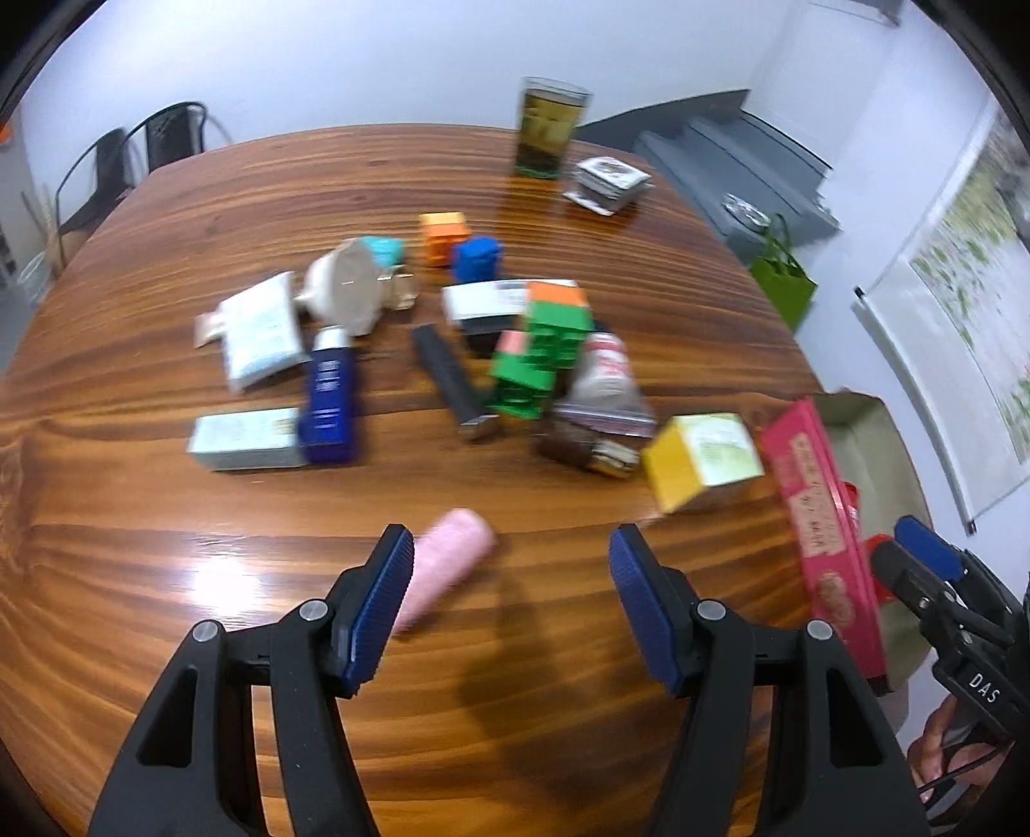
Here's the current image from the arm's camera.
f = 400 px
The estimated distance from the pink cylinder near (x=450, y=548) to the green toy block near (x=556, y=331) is 12.1 cm.
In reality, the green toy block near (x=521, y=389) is 3.2 cm wide.
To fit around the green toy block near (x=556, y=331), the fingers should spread 3.1 cm.
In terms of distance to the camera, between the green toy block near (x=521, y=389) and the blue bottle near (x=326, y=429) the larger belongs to the green toy block.
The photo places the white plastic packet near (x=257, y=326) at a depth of 21.2 cm.
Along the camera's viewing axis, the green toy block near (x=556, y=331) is 20.2 cm out.
